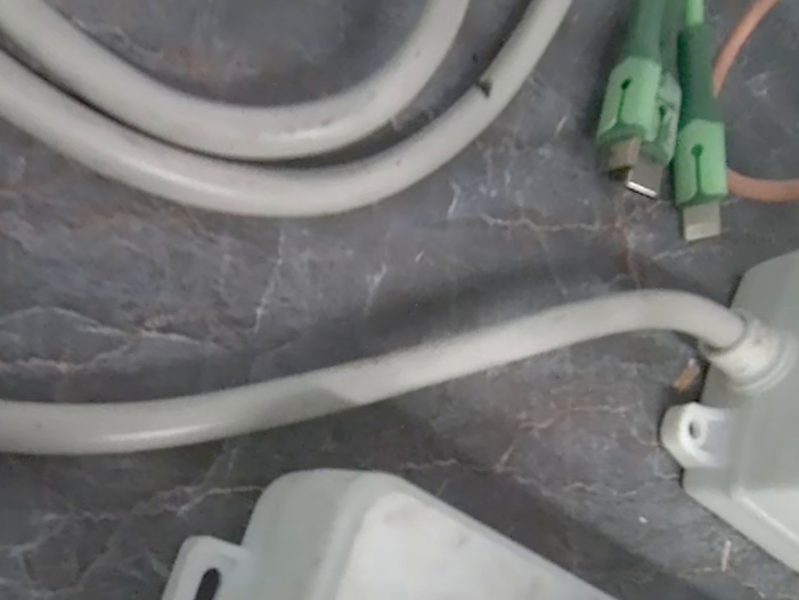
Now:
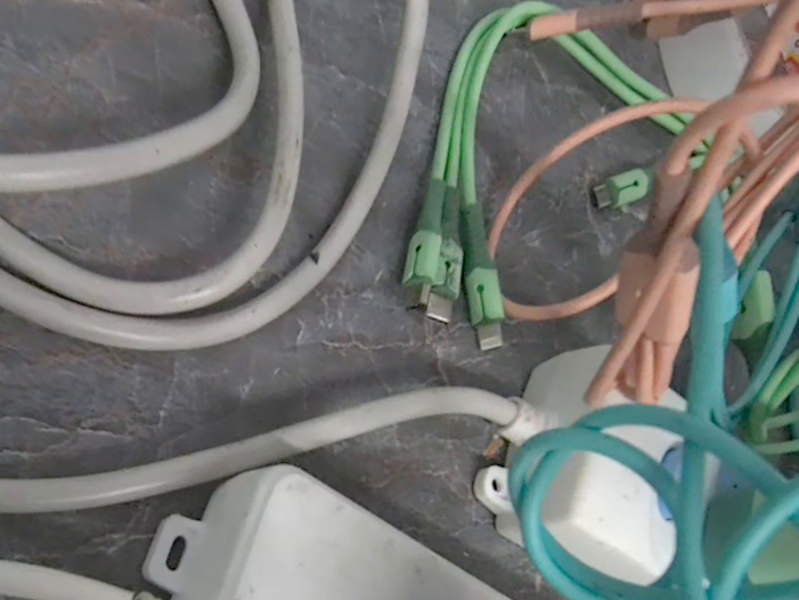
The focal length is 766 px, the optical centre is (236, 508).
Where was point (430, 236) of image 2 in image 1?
[644, 67]
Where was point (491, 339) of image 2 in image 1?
[703, 225]
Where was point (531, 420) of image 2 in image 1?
[762, 344]
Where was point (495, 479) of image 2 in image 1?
[693, 422]
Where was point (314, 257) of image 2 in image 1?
[483, 87]
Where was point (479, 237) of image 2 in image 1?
[701, 75]
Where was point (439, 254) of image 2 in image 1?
[654, 95]
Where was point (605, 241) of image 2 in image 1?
out of view
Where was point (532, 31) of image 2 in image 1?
out of view
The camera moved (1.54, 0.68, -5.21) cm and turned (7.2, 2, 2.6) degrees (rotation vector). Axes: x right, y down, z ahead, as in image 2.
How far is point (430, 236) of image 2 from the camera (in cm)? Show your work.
In image 1: (644, 67)
Lens distortion: small, but non-square pixels can throw off triangulation
Depth by eye ≈ 20.5 cm
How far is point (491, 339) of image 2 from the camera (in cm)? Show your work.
In image 1: (703, 225)
Lens distortion: small, but non-square pixels can throw off triangulation
Depth by eye ≈ 21.9 cm
